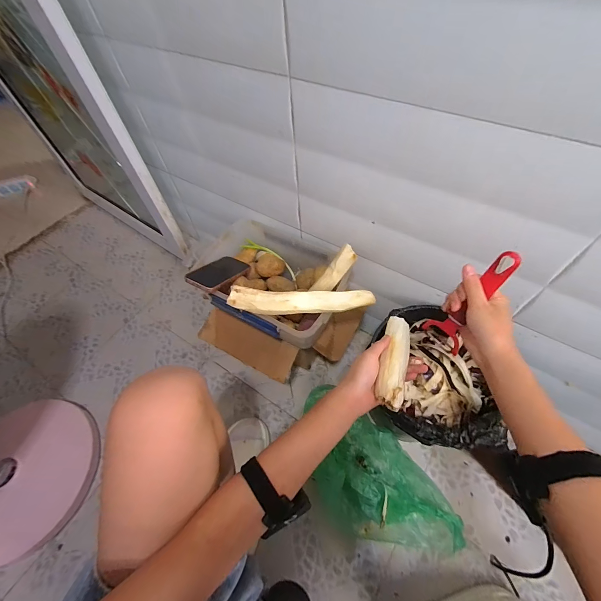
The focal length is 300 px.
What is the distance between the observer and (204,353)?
890 mm

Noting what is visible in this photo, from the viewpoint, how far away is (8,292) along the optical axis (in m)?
1.052

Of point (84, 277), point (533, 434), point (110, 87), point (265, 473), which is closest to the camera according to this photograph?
point (533, 434)

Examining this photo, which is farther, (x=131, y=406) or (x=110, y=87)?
(x=110, y=87)

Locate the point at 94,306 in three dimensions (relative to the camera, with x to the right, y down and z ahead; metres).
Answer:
(-0.698, 0.021, 1.015)

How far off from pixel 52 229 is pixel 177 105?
94.0 centimetres

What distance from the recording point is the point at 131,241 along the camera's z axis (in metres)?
1.205

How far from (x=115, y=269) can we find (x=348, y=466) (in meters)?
1.016

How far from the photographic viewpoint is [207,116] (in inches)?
30.04

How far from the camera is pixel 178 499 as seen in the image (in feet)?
1.043

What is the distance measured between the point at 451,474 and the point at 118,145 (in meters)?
1.081

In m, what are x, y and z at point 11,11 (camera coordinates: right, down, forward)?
(-0.594, -0.594, 0.616)

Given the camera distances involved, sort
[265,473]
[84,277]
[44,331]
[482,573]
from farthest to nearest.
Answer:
[84,277] → [44,331] → [482,573] → [265,473]

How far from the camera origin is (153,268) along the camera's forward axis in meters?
1.103

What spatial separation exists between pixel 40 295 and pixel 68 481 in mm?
709

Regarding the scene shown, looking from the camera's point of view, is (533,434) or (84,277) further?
(84,277)

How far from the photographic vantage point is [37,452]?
28.04 inches

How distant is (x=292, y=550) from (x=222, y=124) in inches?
39.56

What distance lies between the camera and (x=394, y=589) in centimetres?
58.1

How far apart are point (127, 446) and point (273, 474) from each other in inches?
6.37

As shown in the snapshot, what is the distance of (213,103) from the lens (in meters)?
0.742

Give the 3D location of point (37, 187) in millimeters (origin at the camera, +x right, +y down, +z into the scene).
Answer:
(-1239, -534, 1411)

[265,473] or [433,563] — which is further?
[433,563]
